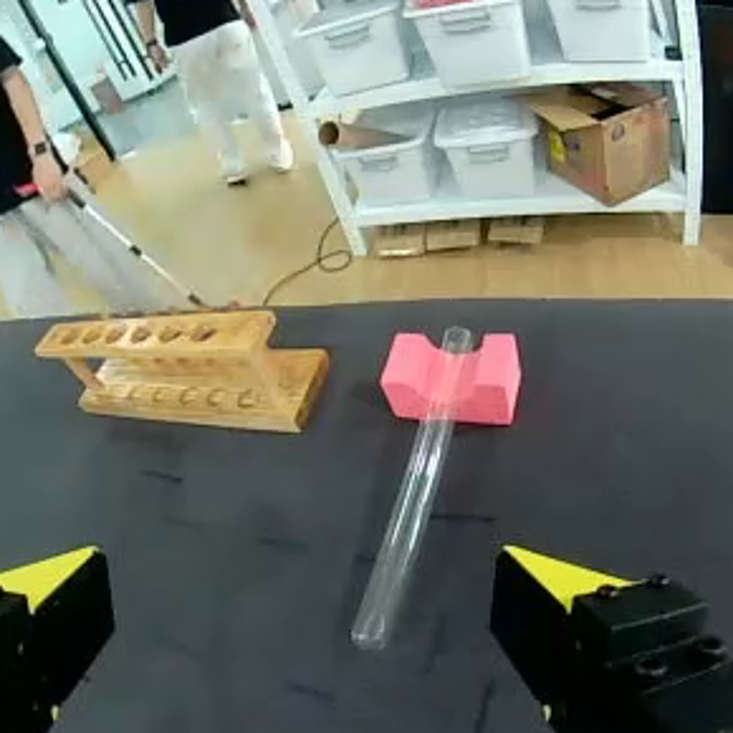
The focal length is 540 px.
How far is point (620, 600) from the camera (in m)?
0.072
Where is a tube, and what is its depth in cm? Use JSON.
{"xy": [395, 557], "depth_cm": 27.1}
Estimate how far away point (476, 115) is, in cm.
144.3
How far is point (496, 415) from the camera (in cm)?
31.1
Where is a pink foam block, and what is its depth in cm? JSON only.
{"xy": [491, 375], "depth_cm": 29.7}
